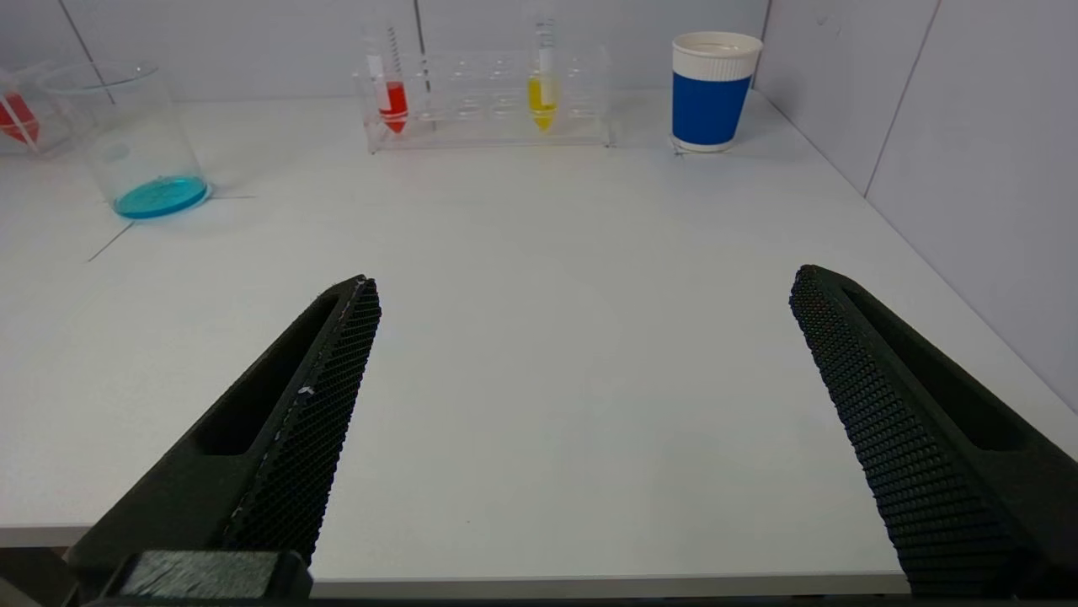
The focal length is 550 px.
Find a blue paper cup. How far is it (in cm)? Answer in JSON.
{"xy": [717, 56], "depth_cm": 45.2}
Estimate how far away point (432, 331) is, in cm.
32.4
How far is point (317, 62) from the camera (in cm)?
65.3
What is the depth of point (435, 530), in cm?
22.5
